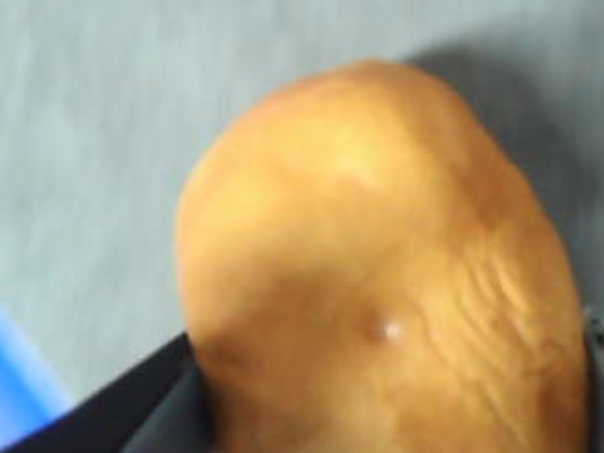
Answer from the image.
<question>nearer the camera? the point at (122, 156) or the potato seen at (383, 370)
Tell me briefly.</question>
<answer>The potato seen at (383, 370), by the look of it.</answer>
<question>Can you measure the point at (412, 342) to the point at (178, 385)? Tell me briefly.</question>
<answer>About 3.0 centimeters, straight-line.</answer>
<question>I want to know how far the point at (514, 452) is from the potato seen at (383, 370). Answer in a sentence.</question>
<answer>It's about 1.9 centimeters.</answer>
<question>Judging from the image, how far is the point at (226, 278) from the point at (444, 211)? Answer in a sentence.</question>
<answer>I'd say 2.9 centimeters.</answer>
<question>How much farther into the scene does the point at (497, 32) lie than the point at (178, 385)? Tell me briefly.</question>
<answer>Looks like 3.4 centimeters.</answer>
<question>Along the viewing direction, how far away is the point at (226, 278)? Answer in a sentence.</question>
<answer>I'd say 10.8 centimeters.</answer>
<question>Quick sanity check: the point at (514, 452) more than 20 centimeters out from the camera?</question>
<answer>no</answer>
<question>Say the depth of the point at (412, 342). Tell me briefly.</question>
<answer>Approximately 10.2 centimeters.</answer>
